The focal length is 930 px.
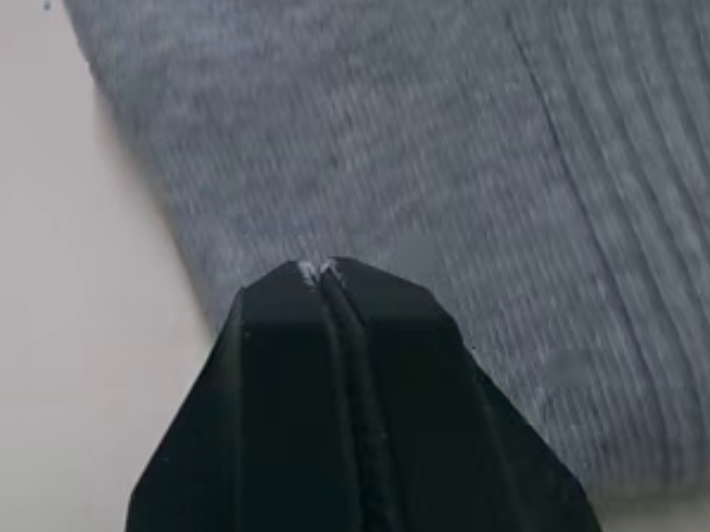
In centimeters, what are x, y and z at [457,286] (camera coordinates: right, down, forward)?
(1.1, 0.2, 10.6)

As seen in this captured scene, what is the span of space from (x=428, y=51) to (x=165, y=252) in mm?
41

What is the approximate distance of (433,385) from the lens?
0.07 meters

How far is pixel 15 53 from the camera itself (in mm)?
121

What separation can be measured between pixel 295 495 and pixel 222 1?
0.07 m

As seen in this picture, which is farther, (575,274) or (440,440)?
(575,274)

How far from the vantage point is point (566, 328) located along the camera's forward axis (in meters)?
0.10

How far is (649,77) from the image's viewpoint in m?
0.11

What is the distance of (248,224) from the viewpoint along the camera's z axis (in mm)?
109

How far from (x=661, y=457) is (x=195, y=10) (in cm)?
7.4

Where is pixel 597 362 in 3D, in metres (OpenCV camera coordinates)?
(0.025, 0.010, 0.102)

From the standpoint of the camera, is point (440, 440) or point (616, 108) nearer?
point (440, 440)

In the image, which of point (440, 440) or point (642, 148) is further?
point (642, 148)

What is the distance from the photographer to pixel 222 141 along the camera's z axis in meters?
0.11

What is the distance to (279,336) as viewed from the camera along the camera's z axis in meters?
0.07

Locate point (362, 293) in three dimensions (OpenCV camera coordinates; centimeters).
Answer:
(0.0, 0.2, 8.1)

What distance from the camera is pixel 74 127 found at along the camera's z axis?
0.385 ft

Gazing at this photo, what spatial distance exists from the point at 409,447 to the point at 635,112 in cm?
6.2

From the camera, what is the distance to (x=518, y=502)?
0.07 m
